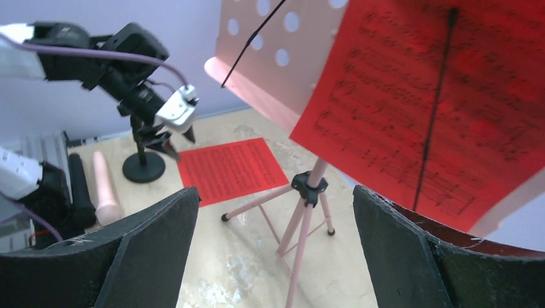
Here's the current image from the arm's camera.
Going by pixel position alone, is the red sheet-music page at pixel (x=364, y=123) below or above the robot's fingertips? Above
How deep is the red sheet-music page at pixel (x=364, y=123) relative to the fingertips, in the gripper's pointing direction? 144mm
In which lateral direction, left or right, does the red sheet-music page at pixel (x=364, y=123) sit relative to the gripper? Right
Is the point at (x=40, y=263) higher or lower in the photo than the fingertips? Lower
